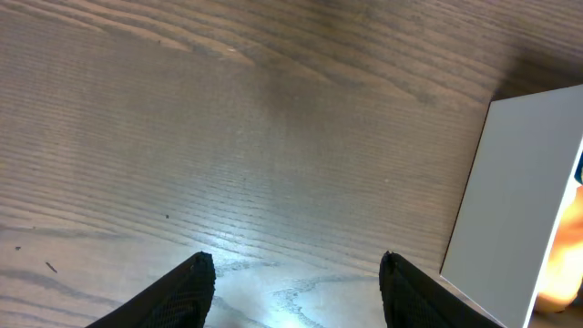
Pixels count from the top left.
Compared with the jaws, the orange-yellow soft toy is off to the right.
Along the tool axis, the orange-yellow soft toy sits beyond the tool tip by 134 mm.
